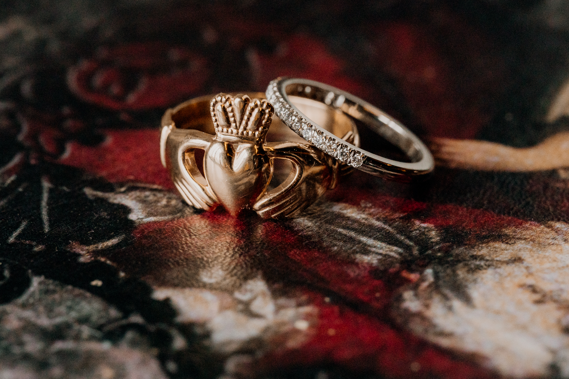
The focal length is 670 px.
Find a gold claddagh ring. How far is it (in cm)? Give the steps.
Position in the image: (249, 154)
Opposite edges: (160, 145), (349, 168)
Span in the image = √((349 − 160)² + (168 − 145)²) = 190 px
Real span ≈ 2.1 cm
Depth = focal length × real span / span in the image = 670 × 2.1 / 190 = 7.4 cm
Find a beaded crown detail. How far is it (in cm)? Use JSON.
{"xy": [241, 116], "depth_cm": 7.2}
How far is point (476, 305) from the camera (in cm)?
6.5
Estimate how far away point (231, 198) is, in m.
0.074
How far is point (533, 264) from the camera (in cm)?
7.0
